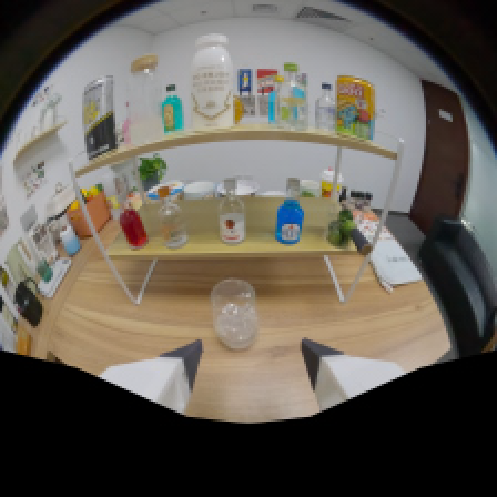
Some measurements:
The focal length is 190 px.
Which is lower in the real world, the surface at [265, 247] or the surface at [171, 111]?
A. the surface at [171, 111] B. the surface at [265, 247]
B

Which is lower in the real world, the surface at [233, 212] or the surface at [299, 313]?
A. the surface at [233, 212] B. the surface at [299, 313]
B

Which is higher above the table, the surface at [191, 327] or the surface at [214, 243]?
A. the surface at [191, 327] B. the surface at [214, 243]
B

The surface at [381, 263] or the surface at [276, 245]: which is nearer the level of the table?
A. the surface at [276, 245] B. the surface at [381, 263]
B

